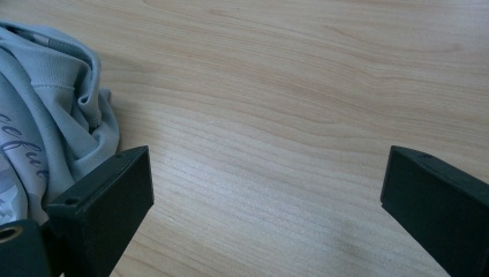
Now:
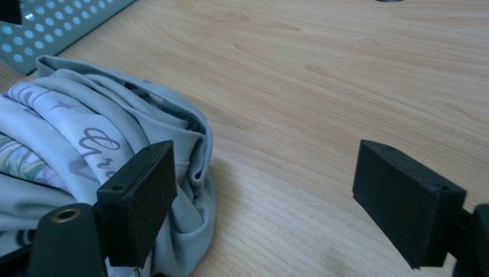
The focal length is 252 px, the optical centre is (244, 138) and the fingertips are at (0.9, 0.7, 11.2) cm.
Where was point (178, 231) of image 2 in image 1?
[74, 158]
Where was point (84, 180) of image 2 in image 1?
out of view
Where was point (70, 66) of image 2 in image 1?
out of view
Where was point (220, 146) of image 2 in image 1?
[128, 90]
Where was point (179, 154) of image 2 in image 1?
[58, 78]
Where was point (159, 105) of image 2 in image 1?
[45, 45]
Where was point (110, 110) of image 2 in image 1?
out of view
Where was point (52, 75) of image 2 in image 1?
out of view
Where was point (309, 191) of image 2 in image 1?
[206, 112]
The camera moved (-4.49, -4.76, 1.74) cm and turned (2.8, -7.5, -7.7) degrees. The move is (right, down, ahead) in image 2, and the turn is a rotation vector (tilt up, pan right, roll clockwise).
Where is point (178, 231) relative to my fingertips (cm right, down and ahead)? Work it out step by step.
Match in image 1: (74, 158)
Lens distortion: small
With the camera's turn undone = (74, 158) rotated by (-2.8, 7.5, 7.7) degrees = (116, 149)
Parallax in y = 149 − 231 = -82 px
Pixels from centre = 149 − 138 = 11 px
Depth = (focal length × move down − pixels from centre × move ahead) ÷ parallax = (252 × (-4.76) − 11 × 1.74) ÷ (-82) = (-1199.52 − 19.14) ÷ (-82) = -1218.66 ÷ (-82) = 14.9 cm
Right of the camera = (x − centre x) × depth ÷ focal length = (178 − 244) × 14.9 ÷ 252 = -3.9 cm
Down from the camera = (y − centre y) × depth ÷ focal length = (231 − 138) × 14.9 ÷ 252 = 5.5 cm
Offset = (right, down, depth) − fingertips = (-3.9, 5.5, 14.9) − (0.9, 0.7, 11.2) = (-4.8, 4.8, 3.7) cm
Would the fingertips close on that exact spot? no
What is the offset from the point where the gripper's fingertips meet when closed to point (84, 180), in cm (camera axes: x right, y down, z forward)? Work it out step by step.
Match in image 1: out of view, so can't triangulate
Depth by eye ≈ 12.1 cm
Right of the camera = (x − centre x) × depth ÷ focal length = (84 − 244) × 12.1 ÷ 252 = -7.7 cm
Down from the camera = (y − centre y) × depth ÷ focal length = (180 − 138) × 12.1 ÷ 252 = 2.0 cm
Offset = (right, down, depth) − fingertips = (-7.7, 2.0, 12.1) − (0.9, 0.7, 11.2) = (-8.6, 1.3, 0.9) cm
Would the fingertips close on that exact spot? no
